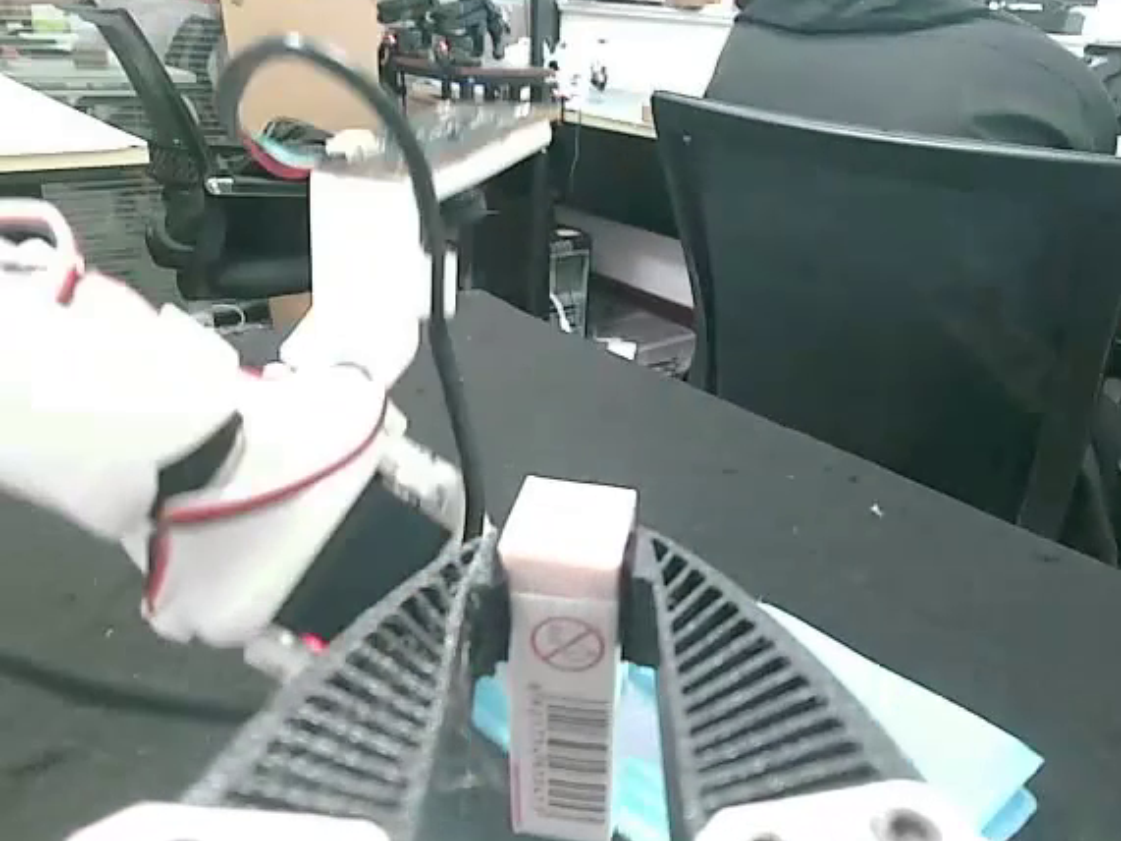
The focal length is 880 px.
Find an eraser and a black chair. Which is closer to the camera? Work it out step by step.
Eraser: at (566, 688), depth ~ 13.3 cm
Black chair: at (904, 317), depth ~ 70.9 cm
Depths: 13.3 < 70.9
Closer to the camera: eraser
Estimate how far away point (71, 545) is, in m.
0.39
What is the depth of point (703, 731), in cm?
9.0
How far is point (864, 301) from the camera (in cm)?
72.3
